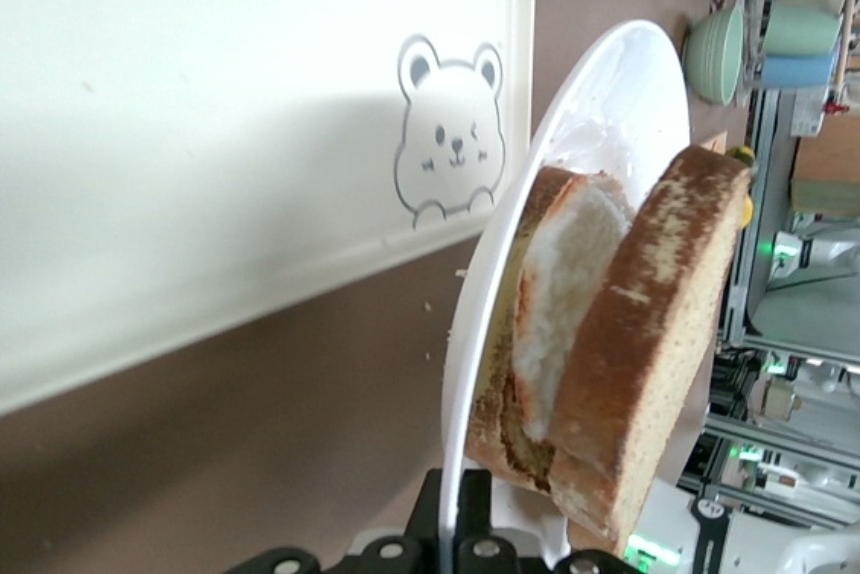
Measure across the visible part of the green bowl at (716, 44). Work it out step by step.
Actual span ≈ 10.3 cm
Opposite edges: (709, 100), (716, 13)
Span in the image = sqrt((716 - 709)^2 + (100 - 13)^2) = 87 px
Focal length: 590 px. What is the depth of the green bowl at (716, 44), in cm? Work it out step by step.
Depth = focal length * actual span / span in the image = 590 * 10.3 / 87 = 69.9 cm
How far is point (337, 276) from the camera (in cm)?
28.1
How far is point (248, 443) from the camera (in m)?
0.25
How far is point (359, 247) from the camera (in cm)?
29.1
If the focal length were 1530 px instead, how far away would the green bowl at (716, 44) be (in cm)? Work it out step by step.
Depth = focal length * actual span / span in the image = 1530 * 10.3 / 87 = 181.1 cm
